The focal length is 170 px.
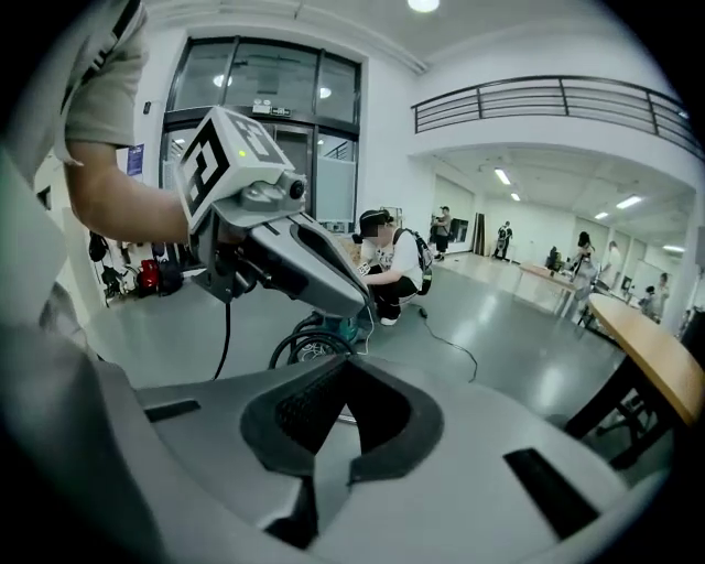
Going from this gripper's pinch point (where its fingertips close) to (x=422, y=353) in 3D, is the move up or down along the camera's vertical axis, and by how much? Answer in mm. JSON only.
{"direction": "down", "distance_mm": 524}

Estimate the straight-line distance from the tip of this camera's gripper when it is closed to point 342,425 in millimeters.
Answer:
884

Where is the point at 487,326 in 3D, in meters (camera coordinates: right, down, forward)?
(1.425, 0.514, 1.373)

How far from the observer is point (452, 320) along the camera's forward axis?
1507 mm

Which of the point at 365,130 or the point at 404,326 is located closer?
the point at 404,326

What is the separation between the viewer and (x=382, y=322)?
4.759 ft

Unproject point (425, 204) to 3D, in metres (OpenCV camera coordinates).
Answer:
(2.097, -1.937, 4.046)

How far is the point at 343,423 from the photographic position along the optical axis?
67.4 cm

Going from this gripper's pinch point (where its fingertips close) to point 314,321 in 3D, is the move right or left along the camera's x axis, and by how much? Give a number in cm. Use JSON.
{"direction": "left", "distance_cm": 20.2}

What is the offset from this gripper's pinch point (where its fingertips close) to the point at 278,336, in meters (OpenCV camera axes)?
(-0.556, 0.435, 1.145)

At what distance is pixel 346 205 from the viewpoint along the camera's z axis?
133.09 inches

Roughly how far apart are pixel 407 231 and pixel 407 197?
2.999m

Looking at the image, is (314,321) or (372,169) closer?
(314,321)

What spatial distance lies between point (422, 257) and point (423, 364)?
86.6 centimetres

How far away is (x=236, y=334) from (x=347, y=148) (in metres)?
3.741

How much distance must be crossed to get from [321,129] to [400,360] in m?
3.737

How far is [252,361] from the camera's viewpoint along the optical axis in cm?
98.4

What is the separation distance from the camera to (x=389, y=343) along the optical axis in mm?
1241

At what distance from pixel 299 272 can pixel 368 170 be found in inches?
138.40

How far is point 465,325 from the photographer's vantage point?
1415mm

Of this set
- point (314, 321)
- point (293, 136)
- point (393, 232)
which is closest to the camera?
point (314, 321)

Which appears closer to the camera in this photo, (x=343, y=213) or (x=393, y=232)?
(x=393, y=232)

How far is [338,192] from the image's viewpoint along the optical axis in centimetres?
319.0

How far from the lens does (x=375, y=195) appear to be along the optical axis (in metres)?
3.219

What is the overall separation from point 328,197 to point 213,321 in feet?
9.341

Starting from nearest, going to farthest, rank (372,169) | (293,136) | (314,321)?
(314,321), (293,136), (372,169)

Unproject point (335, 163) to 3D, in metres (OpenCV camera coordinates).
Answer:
(-0.241, -2.225, 2.924)
